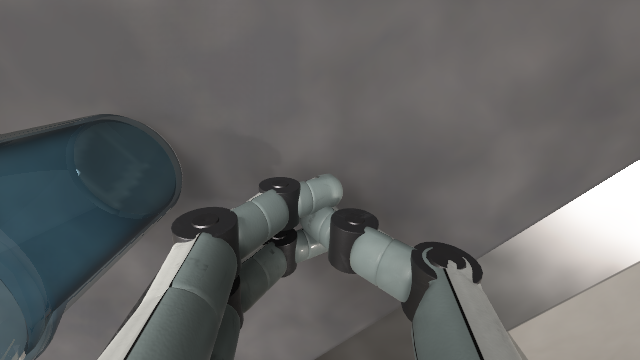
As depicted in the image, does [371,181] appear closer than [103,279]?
Yes

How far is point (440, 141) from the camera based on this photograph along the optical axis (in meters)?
0.139

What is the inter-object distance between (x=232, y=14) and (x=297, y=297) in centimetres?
16.5

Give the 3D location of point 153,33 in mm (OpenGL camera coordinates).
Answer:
(-74, 65, -119)

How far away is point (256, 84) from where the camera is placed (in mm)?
128

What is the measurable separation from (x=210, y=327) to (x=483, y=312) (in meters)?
0.061

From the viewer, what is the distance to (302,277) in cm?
17.3

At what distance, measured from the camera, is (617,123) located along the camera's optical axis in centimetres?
13.6

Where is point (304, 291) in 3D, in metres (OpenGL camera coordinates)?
(-0.010, -0.074, -0.178)

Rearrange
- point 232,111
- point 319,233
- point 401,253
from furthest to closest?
point 232,111
point 319,233
point 401,253

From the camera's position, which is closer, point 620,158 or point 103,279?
point 620,158

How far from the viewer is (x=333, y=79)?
12.7 cm

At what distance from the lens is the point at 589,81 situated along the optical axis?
5.04 inches

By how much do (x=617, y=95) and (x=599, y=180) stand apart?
0.151 feet

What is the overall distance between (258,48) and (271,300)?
6.02 inches

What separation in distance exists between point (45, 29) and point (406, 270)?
17.9 cm

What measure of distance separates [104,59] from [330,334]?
0.211 metres

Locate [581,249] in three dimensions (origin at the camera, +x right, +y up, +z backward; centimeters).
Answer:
(18.0, -4.8, -18.4)

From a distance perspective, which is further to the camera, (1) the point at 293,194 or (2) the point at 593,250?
(2) the point at 593,250

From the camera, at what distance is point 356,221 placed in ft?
0.327

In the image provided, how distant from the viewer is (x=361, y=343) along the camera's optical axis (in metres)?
0.220

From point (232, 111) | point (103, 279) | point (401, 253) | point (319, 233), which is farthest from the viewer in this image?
point (103, 279)

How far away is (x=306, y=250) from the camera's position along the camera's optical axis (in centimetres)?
11.4
